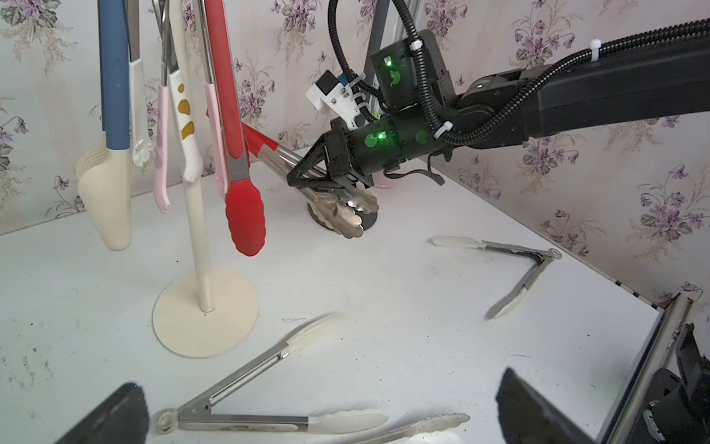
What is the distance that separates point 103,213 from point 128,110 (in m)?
0.094

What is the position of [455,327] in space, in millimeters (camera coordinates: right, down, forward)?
(146, 144, 561)

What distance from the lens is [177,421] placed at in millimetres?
387

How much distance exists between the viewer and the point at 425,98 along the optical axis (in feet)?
1.187

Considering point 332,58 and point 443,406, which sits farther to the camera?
point 332,58

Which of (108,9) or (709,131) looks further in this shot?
(709,131)

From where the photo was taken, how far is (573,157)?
2.545 ft

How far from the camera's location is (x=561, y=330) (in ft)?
1.961

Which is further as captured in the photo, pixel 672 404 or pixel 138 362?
pixel 672 404

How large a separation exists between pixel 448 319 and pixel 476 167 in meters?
0.481

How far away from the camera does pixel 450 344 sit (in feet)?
1.759

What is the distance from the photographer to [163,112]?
0.272 metres

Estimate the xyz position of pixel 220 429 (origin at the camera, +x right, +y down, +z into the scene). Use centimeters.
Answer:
(-14.7, 20.9, 39.0)

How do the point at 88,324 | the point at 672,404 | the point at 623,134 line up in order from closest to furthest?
the point at 88,324
the point at 672,404
the point at 623,134

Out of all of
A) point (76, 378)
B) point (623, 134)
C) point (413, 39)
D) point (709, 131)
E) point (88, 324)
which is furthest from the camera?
point (623, 134)

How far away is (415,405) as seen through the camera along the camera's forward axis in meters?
0.462

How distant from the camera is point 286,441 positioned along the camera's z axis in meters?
0.400

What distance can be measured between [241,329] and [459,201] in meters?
0.538

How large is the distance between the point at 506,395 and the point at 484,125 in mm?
293

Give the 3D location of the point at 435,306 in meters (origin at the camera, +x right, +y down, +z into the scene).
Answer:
(0.122, 0.121, 0.580)

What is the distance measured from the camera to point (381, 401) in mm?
455

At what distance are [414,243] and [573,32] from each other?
0.488m

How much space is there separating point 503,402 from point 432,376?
0.423m
